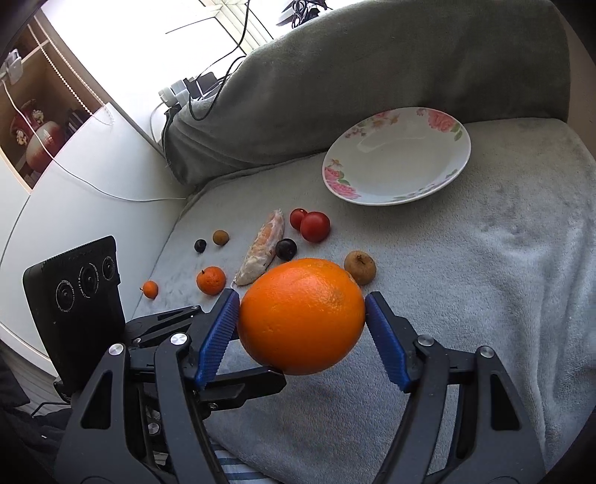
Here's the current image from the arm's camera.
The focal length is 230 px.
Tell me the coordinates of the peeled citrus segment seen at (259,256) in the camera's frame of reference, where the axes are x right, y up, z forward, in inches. (-1.8, -1.0, 10.3)
